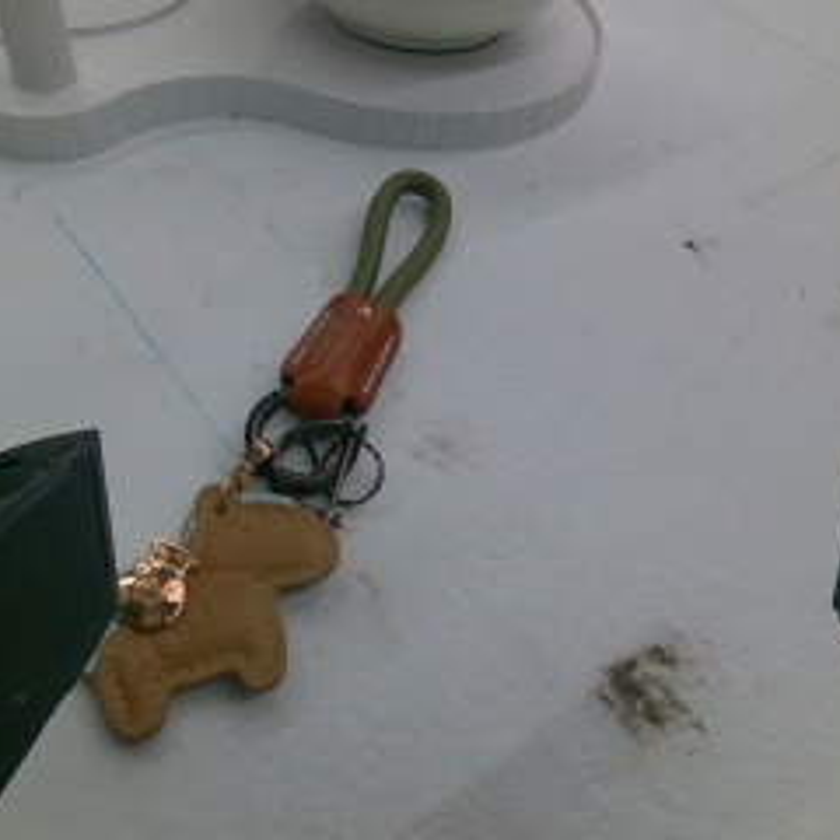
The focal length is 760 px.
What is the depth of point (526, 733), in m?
0.156
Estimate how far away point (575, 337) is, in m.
0.227
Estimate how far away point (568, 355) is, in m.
0.222
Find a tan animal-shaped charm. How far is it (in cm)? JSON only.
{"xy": [194, 638], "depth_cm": 15.5}
